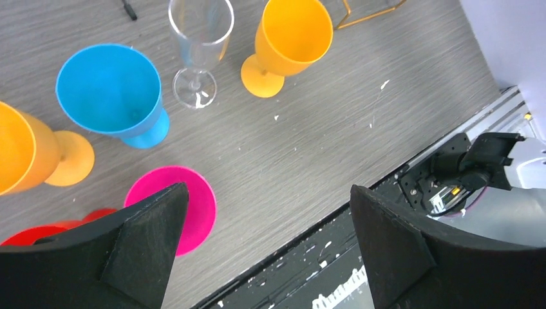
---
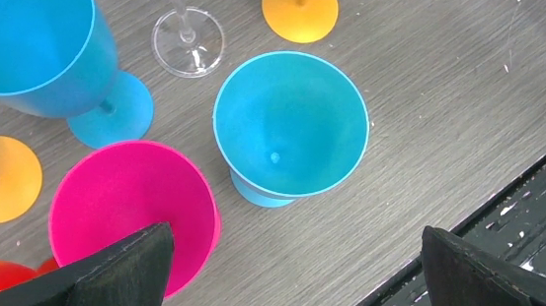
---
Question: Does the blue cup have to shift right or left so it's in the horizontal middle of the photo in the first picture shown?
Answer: Right

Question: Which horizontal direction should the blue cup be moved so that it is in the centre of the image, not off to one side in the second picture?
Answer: Right

